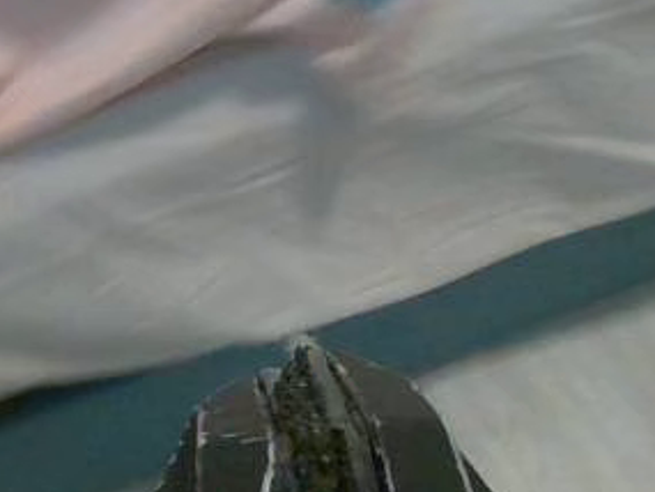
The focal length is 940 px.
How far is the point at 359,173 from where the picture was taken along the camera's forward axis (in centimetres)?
49.6

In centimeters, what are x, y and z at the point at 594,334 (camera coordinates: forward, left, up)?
(84.4, -22.8, -7.8)

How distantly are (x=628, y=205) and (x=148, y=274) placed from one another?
0.318m

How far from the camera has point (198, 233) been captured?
48.2cm

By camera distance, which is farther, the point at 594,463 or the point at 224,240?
the point at 594,463

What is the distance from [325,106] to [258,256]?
0.101 meters

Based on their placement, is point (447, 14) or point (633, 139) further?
point (633, 139)

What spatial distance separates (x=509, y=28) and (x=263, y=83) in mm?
123

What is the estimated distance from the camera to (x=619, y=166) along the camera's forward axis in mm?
589

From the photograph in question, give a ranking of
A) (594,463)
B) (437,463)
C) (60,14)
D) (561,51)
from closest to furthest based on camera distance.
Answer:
(437,463), (60,14), (561,51), (594,463)

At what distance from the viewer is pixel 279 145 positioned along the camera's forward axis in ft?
1.501

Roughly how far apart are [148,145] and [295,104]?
0.071m

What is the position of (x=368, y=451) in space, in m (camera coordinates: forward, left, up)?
(0.078, -0.003, -0.017)

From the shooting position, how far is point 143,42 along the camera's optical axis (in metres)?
0.390

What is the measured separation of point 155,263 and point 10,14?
15.6cm

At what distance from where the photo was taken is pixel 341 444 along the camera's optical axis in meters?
0.079

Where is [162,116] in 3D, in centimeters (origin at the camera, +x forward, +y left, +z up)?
(42.2, 7.5, 5.8)

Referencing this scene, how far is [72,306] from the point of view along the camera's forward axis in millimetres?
486

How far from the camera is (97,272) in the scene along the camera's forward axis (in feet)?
1.555

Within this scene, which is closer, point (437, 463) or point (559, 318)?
point (437, 463)

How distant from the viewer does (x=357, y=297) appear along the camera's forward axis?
572 millimetres

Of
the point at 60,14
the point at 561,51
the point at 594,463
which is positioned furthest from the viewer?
the point at 594,463

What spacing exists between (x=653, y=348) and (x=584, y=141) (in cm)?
34.3
